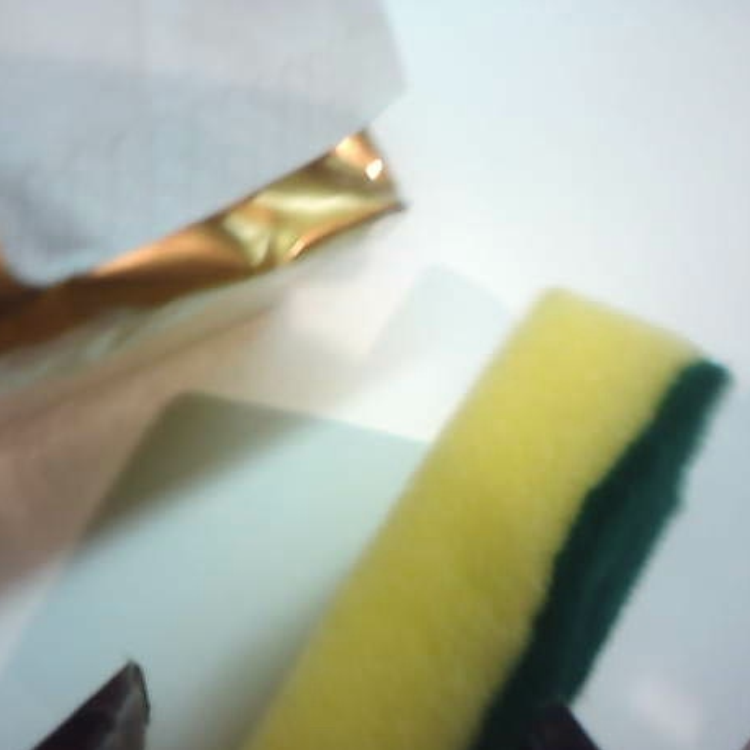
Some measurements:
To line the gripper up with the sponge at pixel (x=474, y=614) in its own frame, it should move 2.4 cm right and 4.1 cm down.
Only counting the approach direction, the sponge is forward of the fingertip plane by 5.4 cm.
